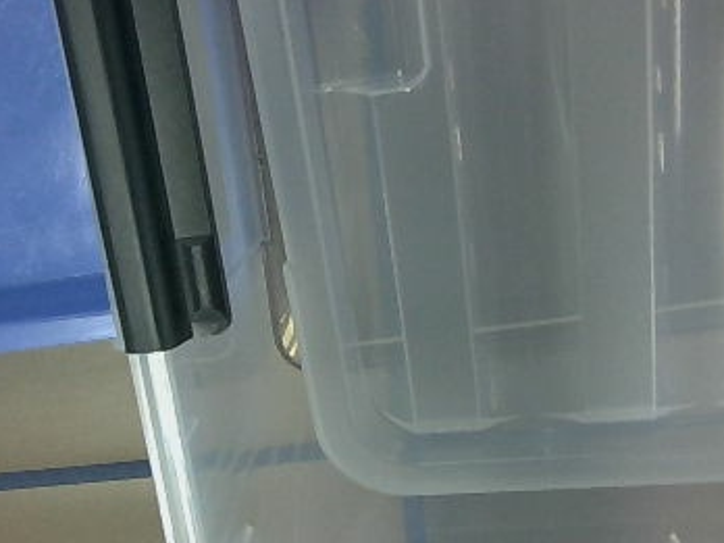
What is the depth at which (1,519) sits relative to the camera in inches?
19.16

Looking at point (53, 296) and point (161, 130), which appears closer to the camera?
point (161, 130)

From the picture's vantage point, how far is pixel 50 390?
46.9 cm

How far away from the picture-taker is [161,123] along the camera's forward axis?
26.9 cm

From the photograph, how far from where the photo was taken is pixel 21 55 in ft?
1.404

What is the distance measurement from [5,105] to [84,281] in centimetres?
8.9

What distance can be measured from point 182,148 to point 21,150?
0.648 feet

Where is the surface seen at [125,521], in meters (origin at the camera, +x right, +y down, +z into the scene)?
(-0.122, 0.129, 0.489)

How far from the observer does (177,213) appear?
27.6 cm

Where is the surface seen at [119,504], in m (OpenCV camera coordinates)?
(-0.124, 0.120, 0.486)

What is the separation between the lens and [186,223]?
0.910 feet

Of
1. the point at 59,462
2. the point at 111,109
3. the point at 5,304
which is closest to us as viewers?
the point at 111,109

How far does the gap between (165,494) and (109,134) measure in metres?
0.115

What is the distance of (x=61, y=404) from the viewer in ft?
1.546

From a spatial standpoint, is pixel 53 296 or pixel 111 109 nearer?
pixel 111 109

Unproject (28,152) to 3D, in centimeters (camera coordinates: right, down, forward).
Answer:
(-15.5, -5.5, 43.8)

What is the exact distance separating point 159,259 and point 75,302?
182mm

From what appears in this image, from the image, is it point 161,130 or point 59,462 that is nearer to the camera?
point 161,130

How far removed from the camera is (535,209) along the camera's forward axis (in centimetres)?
45.4

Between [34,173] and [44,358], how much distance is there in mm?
92

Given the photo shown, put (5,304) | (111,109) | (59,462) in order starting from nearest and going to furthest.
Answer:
(111,109), (5,304), (59,462)

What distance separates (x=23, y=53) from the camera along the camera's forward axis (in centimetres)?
42.8

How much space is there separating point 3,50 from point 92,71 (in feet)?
0.643
